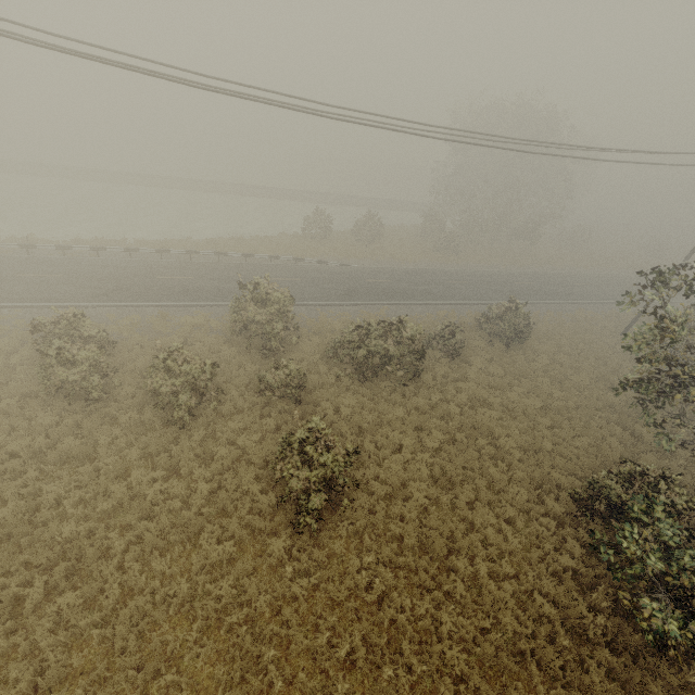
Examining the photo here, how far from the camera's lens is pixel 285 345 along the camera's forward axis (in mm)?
18859

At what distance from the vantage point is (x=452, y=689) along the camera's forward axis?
304 inches

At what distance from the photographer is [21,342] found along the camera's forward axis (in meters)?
15.9

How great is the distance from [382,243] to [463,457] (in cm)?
2937

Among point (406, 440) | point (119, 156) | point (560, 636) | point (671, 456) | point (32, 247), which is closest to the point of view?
point (560, 636)

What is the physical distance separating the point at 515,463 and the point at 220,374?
1299 cm

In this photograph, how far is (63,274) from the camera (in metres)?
21.5

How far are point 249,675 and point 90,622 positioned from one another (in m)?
3.89

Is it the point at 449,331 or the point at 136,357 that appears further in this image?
the point at 449,331

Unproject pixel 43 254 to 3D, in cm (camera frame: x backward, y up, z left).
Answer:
(-2419, 646, 2113)

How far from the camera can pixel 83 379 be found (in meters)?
13.1

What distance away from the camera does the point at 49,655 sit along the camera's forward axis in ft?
24.7

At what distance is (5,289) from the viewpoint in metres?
19.2

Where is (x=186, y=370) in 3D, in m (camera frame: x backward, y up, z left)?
(-12.33, -0.83, 5.72)

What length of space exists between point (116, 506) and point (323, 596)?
21.6ft

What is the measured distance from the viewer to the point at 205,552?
31.0ft

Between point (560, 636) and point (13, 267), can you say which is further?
point (13, 267)

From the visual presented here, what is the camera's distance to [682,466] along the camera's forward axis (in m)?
14.8

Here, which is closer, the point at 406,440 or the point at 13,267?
the point at 406,440

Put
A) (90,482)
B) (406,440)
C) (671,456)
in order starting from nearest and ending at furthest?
(90,482), (406,440), (671,456)

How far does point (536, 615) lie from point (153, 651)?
31.3 ft
